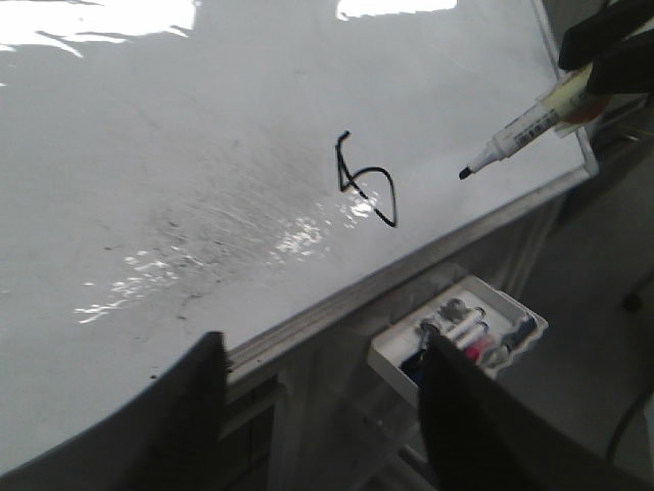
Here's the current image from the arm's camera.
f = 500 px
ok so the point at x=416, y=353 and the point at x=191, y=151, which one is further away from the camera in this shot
The point at x=416, y=353
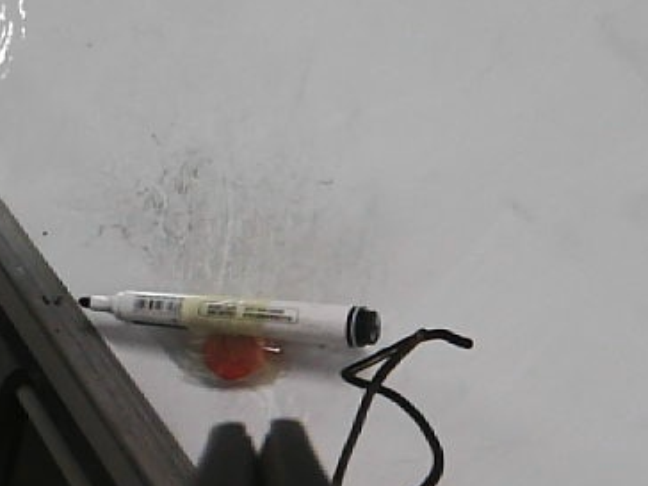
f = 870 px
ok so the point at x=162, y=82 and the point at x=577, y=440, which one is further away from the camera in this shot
The point at x=162, y=82
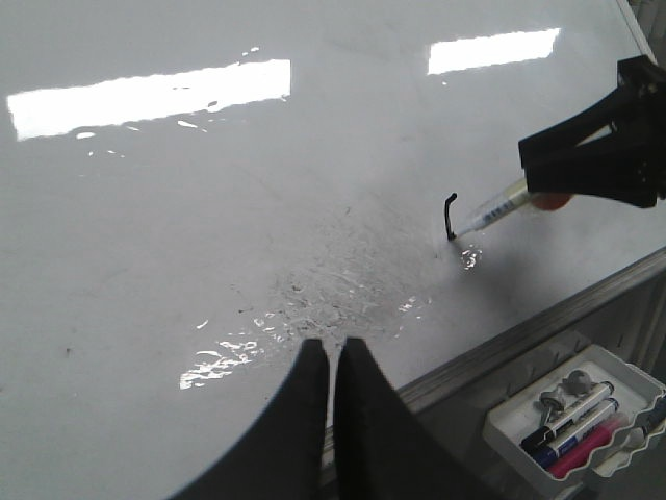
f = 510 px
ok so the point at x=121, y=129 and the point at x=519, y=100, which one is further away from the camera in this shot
The point at x=519, y=100
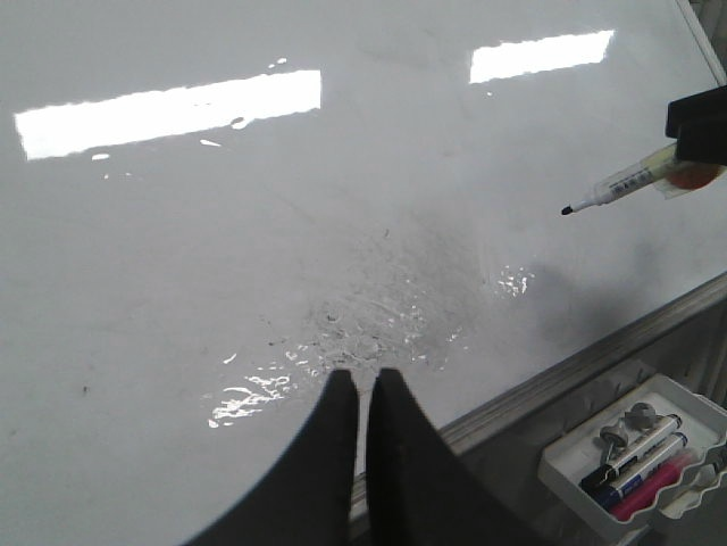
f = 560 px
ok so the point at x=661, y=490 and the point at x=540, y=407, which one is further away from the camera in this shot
The point at x=661, y=490
